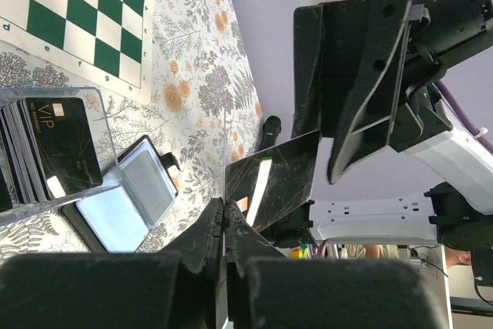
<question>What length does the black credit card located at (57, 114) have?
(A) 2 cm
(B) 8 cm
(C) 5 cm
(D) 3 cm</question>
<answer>B</answer>
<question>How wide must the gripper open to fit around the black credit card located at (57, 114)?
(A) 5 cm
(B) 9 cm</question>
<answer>A</answer>
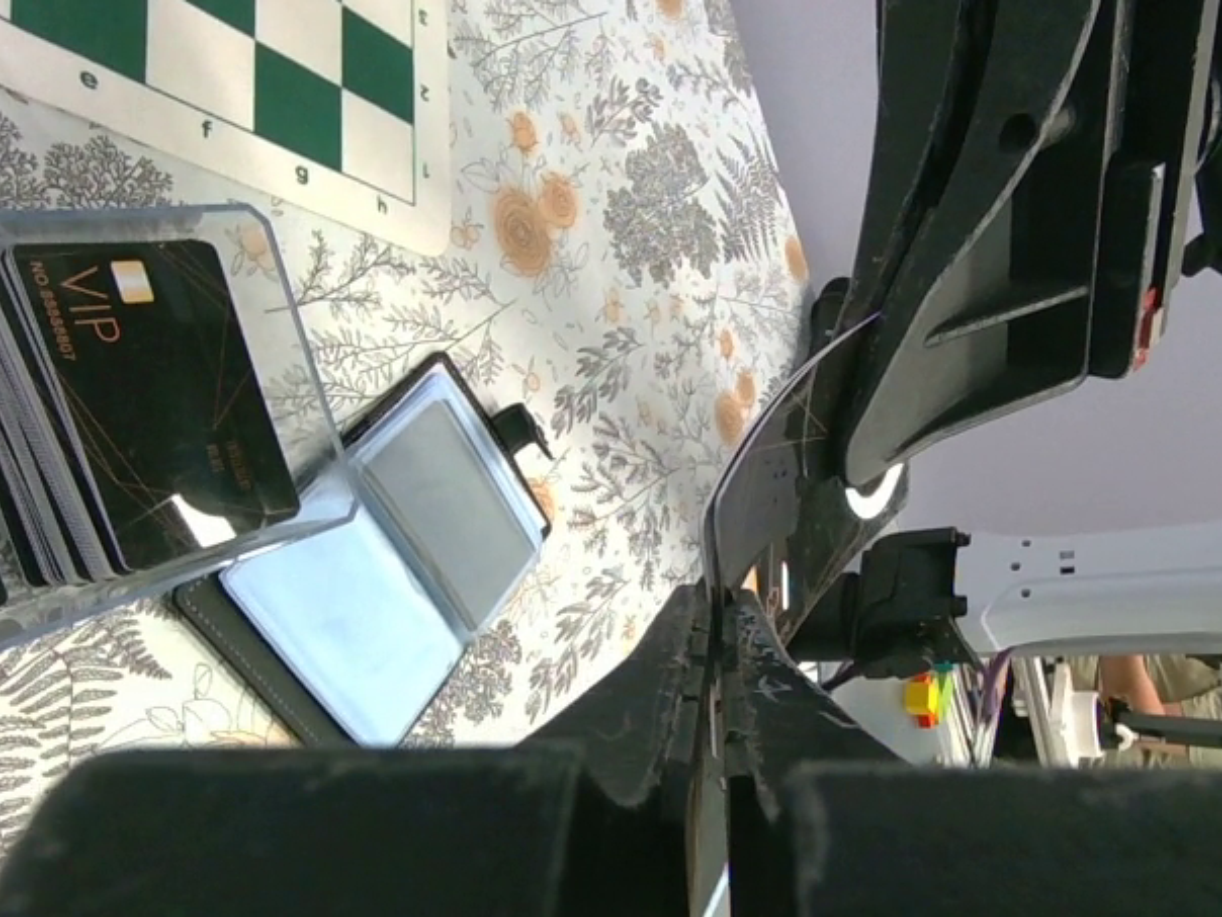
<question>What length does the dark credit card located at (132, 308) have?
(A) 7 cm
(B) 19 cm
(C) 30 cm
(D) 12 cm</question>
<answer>A</answer>
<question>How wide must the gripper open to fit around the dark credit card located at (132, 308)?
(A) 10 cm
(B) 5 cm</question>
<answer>B</answer>
